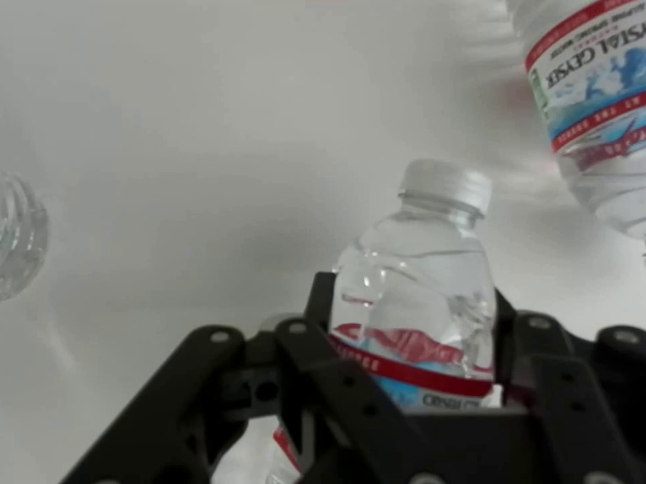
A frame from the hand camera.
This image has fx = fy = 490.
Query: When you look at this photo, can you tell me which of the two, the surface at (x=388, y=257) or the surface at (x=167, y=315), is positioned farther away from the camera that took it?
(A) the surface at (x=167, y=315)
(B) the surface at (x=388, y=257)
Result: (A) the surface at (x=167, y=315)
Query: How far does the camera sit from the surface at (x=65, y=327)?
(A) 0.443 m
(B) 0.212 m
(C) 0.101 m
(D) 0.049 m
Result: (B) 0.212 m
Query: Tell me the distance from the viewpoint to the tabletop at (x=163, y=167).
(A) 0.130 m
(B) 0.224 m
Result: (B) 0.224 m
